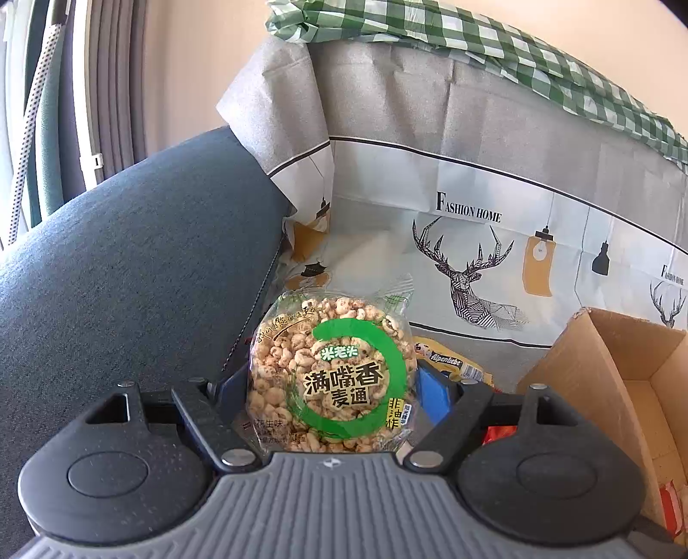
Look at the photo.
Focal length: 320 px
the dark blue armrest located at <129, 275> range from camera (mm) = 158
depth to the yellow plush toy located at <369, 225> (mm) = Not in the image
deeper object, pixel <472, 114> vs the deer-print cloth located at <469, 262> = deer-print cloth located at <469, 262>
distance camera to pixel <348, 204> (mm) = 457
